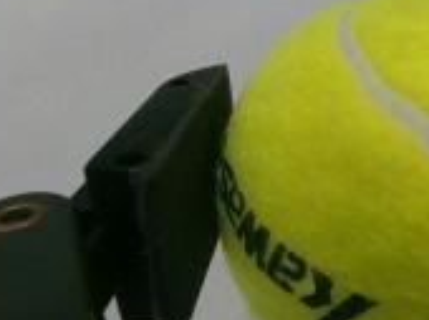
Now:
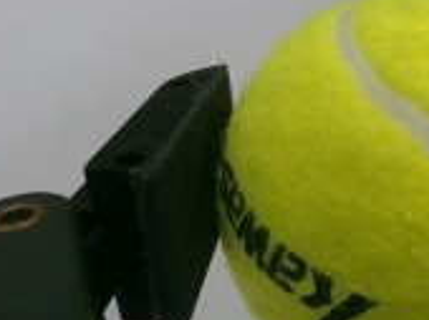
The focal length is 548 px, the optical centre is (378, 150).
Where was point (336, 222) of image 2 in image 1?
moved
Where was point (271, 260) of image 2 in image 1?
on the gripper
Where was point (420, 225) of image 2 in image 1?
moved
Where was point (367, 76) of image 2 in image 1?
moved
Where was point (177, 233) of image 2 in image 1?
on the gripper
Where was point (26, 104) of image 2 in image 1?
out of view
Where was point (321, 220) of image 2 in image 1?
moved
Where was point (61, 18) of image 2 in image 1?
out of view
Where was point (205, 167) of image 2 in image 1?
on the gripper
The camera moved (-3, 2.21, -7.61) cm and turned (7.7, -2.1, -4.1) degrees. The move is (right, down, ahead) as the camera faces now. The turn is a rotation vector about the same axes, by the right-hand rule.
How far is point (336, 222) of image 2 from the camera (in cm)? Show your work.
Same point in image 1: it moved, so can't triangulate
Depth ~ 7.2 cm
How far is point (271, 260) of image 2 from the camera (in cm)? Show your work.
Same point in image 1: it moves with the camera, so can't triangulate
Depth ~ 7.8 cm
